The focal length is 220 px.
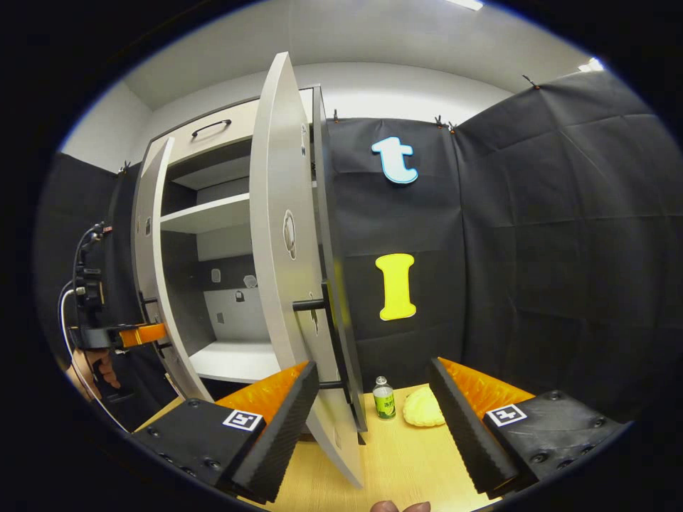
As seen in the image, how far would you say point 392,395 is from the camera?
0.501 metres

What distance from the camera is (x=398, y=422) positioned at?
46.8cm

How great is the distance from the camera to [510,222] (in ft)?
1.902

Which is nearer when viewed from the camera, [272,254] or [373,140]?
[272,254]

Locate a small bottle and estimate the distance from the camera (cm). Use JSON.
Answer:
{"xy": [382, 398], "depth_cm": 48.8}

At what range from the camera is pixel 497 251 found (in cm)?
64.4

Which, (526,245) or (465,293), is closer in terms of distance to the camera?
(526,245)

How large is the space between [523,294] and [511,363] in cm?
33.8

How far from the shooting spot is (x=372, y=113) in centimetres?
71.5

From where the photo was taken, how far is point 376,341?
75.6 centimetres

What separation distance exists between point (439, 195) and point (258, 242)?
80.2 cm

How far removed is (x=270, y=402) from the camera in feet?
0.257

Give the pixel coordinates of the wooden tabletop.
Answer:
(404, 461)

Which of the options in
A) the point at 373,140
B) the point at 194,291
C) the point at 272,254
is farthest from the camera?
the point at 373,140

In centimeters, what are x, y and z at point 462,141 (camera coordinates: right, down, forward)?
(50.5, -60.3, 70.1)

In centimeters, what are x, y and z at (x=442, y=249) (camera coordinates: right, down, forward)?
(39.0, -3.6, 77.2)

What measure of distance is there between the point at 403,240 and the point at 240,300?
0.596 meters

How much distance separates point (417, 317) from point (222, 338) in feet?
2.407

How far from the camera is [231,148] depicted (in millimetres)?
308
